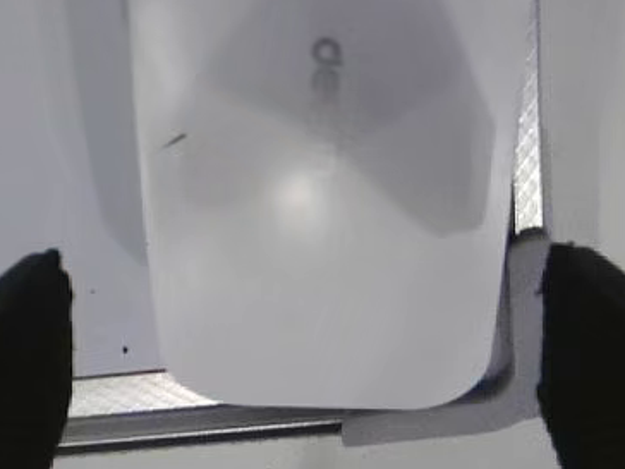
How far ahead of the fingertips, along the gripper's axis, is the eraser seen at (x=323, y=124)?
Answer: Close to 0.022 meters.
